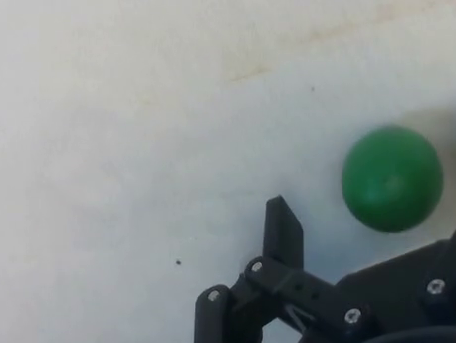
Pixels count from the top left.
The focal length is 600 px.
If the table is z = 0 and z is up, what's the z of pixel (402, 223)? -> It's 3.7 centimeters up.
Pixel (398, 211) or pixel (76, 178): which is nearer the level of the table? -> Pixel (76, 178) is lower.
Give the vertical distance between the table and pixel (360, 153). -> Its height is 2.4 centimeters.
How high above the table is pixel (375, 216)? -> It's 3.8 centimeters up.
